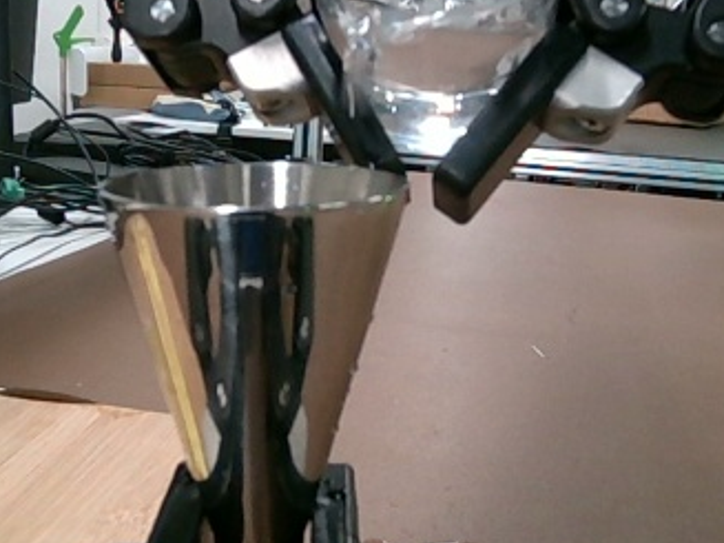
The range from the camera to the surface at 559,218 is 109.1 cm.
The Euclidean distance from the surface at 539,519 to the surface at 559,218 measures 75.1 cm.
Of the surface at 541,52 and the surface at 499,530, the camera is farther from the surface at 499,530.
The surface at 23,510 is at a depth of 32.6 cm.
